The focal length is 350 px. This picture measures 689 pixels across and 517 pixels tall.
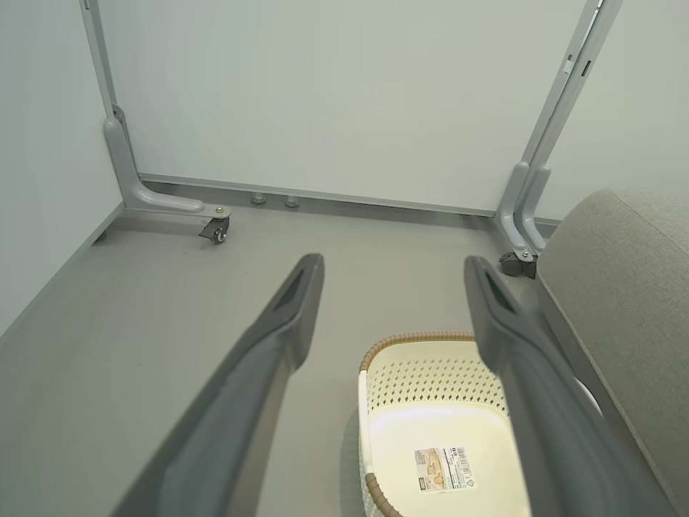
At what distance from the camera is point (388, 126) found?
818 millimetres

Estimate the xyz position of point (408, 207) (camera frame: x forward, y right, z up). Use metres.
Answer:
(0.963, 0.179, 0.143)

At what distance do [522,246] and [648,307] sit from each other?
435 millimetres

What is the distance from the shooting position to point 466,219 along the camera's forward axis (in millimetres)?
1058

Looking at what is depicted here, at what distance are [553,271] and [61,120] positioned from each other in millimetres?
893

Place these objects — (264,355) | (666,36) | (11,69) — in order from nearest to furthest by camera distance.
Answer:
(264,355) → (11,69) → (666,36)

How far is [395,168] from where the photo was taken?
2.908 feet

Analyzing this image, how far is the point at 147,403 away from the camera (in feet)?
1.826

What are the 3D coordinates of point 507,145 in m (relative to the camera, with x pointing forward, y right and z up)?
(0.849, 0.416, 0.290)

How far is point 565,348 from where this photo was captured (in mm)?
620

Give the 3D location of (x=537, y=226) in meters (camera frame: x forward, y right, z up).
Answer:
(1.004, 0.584, 0.096)

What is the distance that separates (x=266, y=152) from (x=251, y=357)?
845 millimetres

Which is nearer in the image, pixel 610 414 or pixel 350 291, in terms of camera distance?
pixel 610 414

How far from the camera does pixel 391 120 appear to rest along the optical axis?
80.9 cm

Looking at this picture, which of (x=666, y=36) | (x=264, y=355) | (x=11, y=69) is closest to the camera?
(x=264, y=355)

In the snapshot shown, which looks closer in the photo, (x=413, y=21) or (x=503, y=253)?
(x=413, y=21)

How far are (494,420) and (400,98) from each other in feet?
2.231

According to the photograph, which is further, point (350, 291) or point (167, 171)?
point (167, 171)

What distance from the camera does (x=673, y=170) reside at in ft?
2.877

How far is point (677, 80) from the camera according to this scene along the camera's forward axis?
0.731 meters

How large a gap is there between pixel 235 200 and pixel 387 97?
1.595ft

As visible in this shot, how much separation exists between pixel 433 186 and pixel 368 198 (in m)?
0.179

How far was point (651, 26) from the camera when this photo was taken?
2.186 ft
